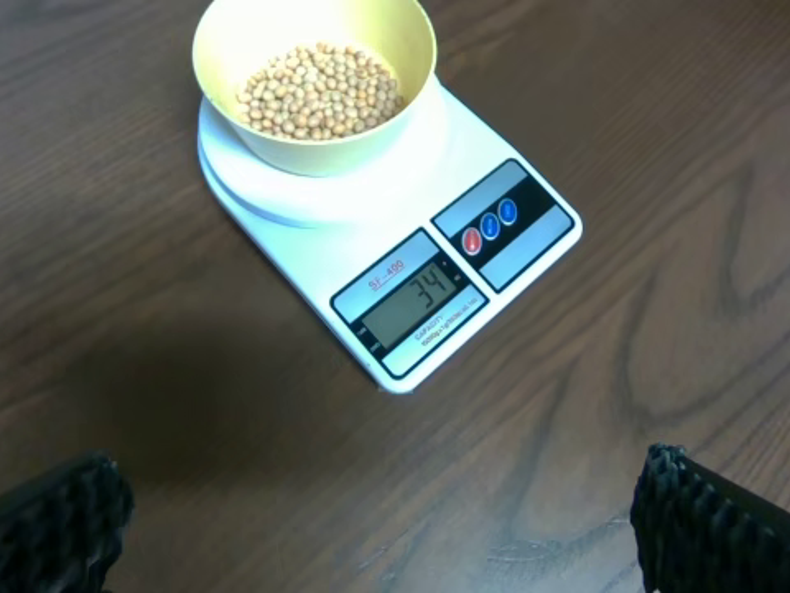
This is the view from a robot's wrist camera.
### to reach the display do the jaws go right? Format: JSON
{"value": true}

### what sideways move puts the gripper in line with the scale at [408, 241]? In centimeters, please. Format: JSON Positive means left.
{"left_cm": -1.2}

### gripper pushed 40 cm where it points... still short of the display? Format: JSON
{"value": false}

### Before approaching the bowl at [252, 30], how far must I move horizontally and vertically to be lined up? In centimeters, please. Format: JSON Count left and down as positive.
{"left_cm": 7.2, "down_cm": -7.5}

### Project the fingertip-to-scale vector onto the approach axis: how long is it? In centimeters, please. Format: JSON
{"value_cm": 20.2}

